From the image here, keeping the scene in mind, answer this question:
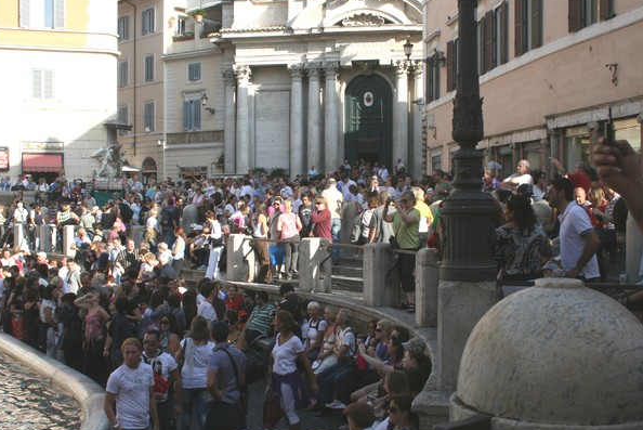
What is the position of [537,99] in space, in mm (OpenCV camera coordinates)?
(4983, -2672, 22847)

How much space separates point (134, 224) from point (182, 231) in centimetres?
602

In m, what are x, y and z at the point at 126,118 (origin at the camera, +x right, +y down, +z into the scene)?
(-13.22, -6.52, 66.73)

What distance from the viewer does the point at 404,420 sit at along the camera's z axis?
24.2 ft

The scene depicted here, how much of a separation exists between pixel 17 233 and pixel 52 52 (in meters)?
14.4

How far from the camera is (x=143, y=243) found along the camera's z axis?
22708 millimetres

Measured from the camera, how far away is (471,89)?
27.2 feet

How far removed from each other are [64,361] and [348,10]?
37724 millimetres

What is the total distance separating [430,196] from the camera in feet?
58.2

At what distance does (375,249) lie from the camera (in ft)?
46.7

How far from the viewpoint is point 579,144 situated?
20.6m

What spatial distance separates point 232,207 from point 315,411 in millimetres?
11971

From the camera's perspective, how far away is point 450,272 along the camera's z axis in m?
8.32

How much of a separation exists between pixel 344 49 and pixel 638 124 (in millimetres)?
34530

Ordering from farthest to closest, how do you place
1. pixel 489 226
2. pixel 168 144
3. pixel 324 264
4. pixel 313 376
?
pixel 168 144
pixel 324 264
pixel 313 376
pixel 489 226

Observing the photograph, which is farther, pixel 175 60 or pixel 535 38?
pixel 175 60

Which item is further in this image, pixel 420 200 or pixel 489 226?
pixel 420 200

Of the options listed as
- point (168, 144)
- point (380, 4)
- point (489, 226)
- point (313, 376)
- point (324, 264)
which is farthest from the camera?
point (168, 144)

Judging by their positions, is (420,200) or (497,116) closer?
(420,200)

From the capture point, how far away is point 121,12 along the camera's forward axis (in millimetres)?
66758

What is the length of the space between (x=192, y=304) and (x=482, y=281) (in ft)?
21.3

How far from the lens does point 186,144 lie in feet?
199

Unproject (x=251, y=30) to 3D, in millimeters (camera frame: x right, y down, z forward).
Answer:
(-3716, -9791, 52603)
